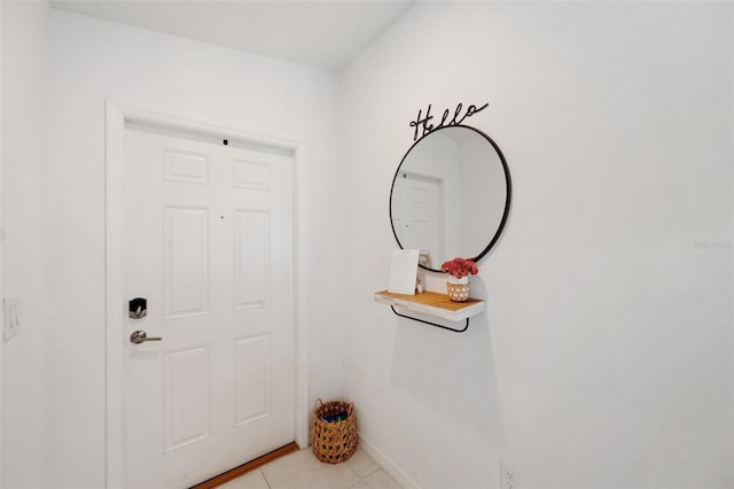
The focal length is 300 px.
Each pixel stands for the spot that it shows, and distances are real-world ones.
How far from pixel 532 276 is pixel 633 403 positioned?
443 millimetres

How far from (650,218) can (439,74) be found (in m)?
1.02

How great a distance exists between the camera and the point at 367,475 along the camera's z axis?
1.69 meters

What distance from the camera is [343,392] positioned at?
209 centimetres

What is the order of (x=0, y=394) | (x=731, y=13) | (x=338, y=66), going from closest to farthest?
1. (x=731, y=13)
2. (x=0, y=394)
3. (x=338, y=66)

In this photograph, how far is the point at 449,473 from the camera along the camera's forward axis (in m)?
1.38

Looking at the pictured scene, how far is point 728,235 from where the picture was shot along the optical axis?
729 millimetres

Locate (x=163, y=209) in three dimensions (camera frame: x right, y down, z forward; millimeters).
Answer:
(-1098, -189, 1618)

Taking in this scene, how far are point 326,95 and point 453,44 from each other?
1.00 meters

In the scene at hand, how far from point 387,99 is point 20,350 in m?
1.91

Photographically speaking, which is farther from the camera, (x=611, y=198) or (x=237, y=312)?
(x=237, y=312)

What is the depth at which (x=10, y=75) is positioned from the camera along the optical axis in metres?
1.01

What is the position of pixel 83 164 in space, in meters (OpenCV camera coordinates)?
(-1.34, -0.38, 1.42)

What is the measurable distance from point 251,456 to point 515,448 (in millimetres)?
1541

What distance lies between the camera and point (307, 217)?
196 centimetres

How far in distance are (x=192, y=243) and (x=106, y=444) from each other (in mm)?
1029

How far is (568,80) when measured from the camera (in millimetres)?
989

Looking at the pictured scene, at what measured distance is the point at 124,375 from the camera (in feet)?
5.00

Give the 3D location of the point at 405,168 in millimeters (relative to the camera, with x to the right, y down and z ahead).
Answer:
(200, -397, 1562)

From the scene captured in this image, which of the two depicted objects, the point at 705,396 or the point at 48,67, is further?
the point at 48,67

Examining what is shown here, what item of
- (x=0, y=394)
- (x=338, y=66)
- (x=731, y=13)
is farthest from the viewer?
(x=338, y=66)

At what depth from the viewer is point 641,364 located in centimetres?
85

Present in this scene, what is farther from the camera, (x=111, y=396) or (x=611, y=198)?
(x=111, y=396)
